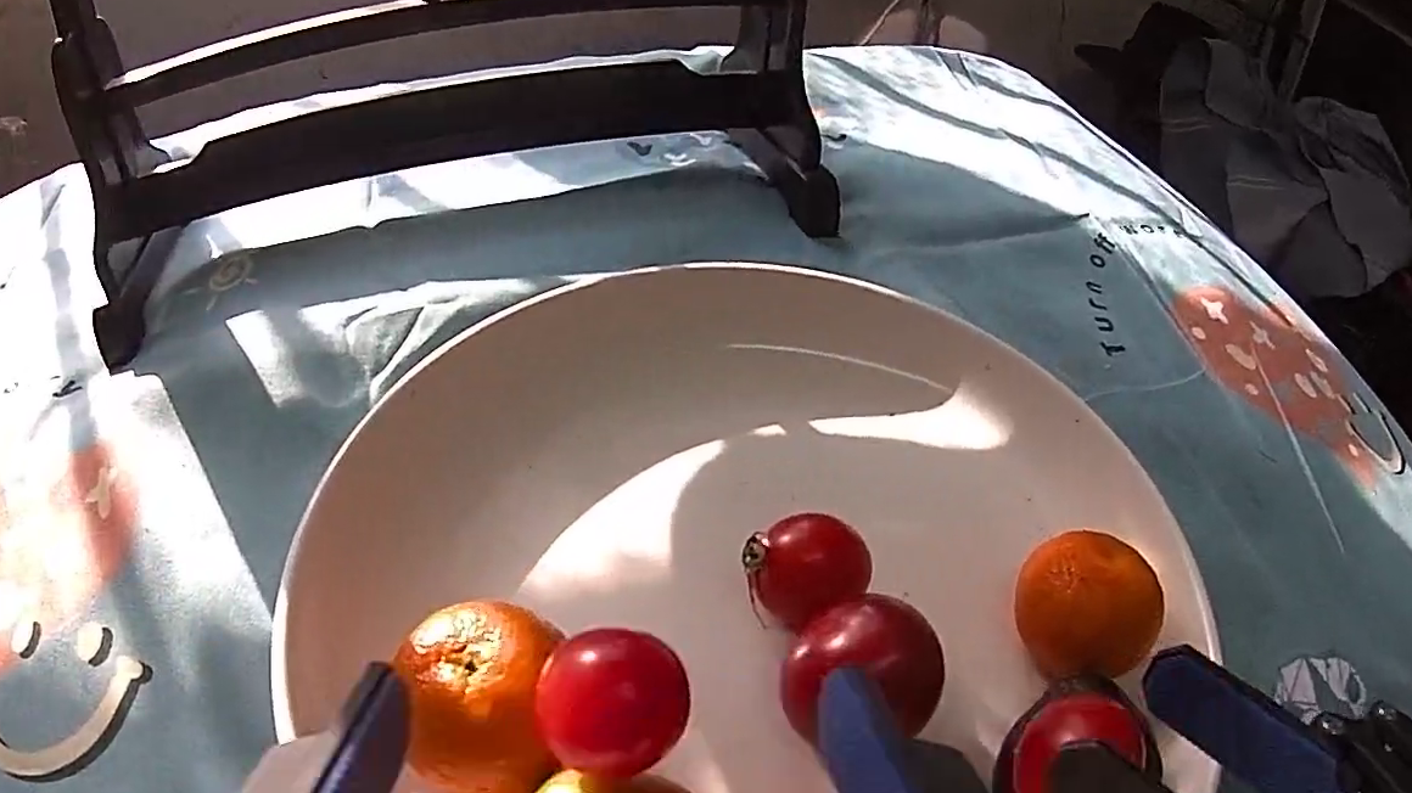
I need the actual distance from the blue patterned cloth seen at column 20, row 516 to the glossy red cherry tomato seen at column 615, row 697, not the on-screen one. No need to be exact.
~25 centimetres
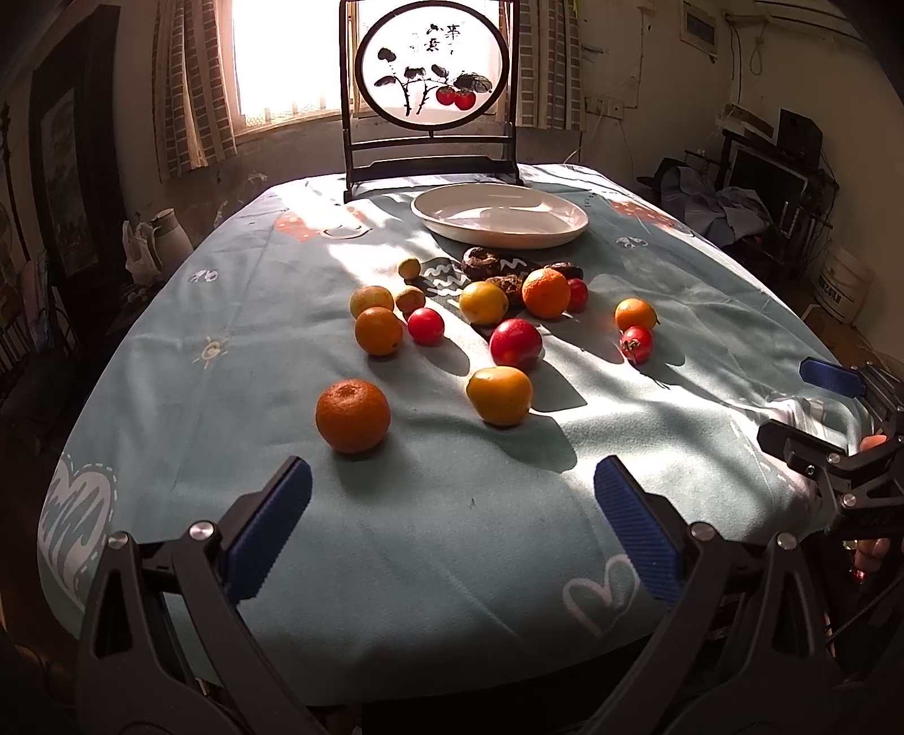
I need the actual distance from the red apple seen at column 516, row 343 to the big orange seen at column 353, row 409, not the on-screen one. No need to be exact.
~12 centimetres
